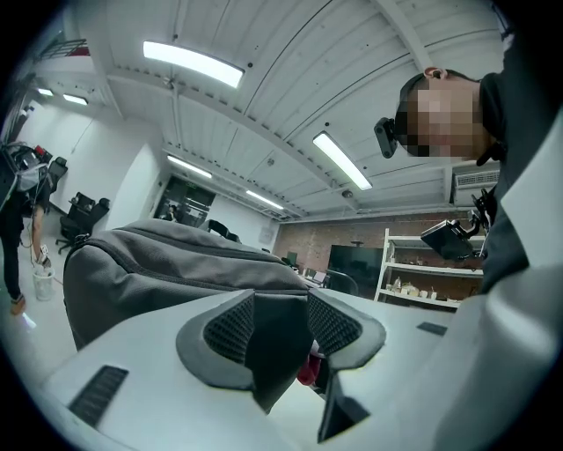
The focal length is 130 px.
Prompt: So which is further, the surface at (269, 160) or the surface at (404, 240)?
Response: the surface at (269, 160)

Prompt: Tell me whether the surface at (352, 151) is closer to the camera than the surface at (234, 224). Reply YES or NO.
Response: YES

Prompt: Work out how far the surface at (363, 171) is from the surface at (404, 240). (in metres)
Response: roughly 1.38 m

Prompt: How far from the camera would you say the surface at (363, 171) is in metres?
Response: roughly 2.09 m

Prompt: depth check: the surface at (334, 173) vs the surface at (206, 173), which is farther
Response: the surface at (206, 173)

